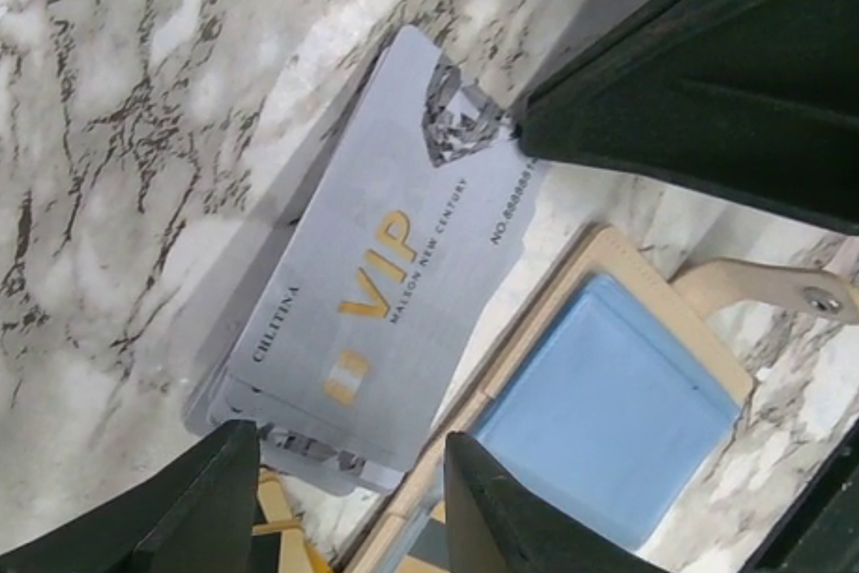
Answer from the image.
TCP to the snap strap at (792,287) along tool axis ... 0.061 m
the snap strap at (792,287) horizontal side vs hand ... right
